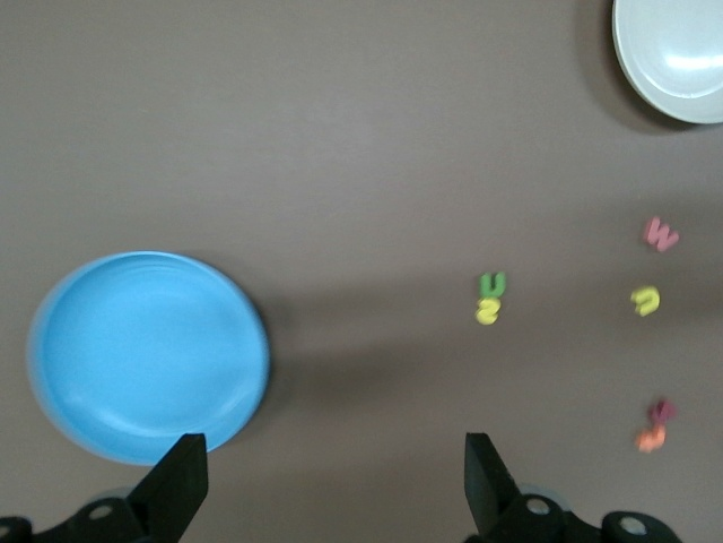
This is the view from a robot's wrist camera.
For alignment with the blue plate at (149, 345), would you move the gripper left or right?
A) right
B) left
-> B)
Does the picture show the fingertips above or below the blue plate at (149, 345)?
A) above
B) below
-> B)
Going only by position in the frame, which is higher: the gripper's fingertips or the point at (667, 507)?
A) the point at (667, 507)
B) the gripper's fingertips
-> B)
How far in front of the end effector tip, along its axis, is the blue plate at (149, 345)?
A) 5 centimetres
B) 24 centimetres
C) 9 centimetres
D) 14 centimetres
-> B)
